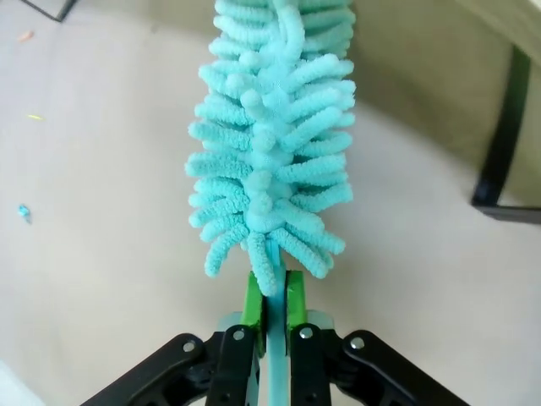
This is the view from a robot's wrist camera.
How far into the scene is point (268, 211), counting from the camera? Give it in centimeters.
11.3 centimeters

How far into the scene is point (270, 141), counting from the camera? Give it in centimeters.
11.1 centimeters

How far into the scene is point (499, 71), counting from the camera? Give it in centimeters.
16.8 centimeters

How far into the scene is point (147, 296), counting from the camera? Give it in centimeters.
21.2 centimeters

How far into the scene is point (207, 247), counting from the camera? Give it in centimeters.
20.3 centimeters

